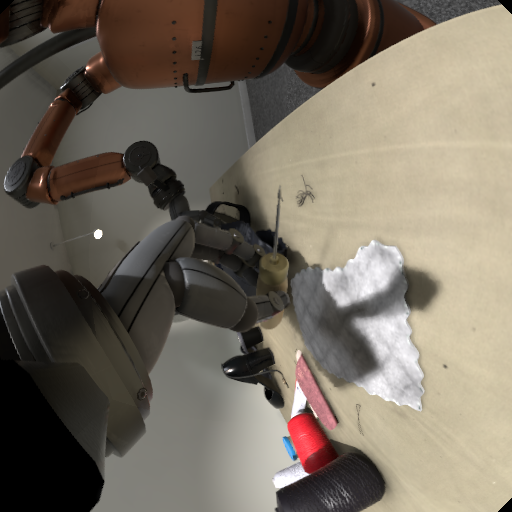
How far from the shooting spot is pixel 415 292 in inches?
3.90

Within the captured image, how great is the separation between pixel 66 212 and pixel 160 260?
282.2 cm

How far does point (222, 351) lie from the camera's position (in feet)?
3.18

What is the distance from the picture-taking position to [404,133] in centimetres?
8.0

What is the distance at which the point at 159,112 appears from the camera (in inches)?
73.24

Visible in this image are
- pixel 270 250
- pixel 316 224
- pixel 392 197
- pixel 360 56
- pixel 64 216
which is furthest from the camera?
pixel 64 216

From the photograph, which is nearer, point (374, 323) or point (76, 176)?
point (374, 323)

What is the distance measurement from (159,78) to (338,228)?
0.42 m

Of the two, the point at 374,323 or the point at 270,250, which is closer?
the point at 374,323

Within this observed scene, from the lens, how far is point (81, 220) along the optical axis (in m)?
1.86

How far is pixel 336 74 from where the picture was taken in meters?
0.35

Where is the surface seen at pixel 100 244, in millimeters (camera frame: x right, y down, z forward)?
(-1798, -133, 1996)

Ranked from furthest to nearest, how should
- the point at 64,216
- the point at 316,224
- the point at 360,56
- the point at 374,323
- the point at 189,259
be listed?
the point at 64,216, the point at 360,56, the point at 316,224, the point at 374,323, the point at 189,259

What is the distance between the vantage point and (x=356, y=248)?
0.15 m

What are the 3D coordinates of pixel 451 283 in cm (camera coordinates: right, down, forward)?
(9.9, 1.4, 7.4)

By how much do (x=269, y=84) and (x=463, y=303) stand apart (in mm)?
2214

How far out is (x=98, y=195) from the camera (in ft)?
6.14

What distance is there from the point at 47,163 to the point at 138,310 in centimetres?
53.9

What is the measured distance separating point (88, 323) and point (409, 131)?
149 mm

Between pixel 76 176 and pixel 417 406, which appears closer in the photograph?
pixel 417 406

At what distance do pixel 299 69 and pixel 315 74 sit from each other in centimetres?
5.4

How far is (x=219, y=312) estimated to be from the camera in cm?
8.5

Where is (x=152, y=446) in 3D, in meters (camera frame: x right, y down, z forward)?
(-0.353, 0.650, 0.453)
